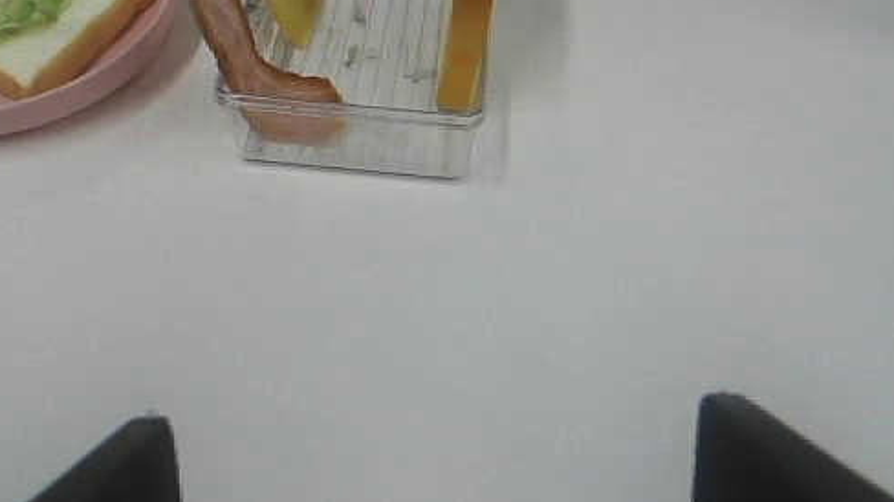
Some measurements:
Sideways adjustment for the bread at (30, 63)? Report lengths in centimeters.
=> Something like 19.6 cm left.
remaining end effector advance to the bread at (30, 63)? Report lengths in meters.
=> 0.381 m forward.
